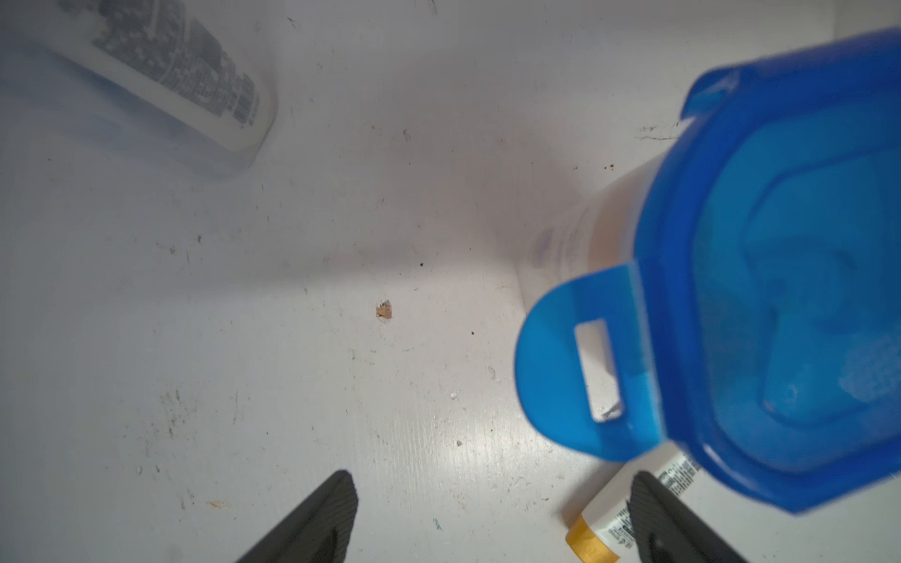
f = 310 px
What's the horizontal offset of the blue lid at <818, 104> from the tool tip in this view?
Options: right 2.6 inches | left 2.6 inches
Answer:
right 2.6 inches
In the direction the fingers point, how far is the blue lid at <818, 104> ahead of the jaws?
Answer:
0.3 inches
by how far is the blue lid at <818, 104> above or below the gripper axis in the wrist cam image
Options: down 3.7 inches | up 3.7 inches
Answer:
up 3.7 inches
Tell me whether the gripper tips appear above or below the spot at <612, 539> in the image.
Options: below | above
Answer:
above
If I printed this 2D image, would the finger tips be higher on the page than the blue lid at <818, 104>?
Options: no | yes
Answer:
no
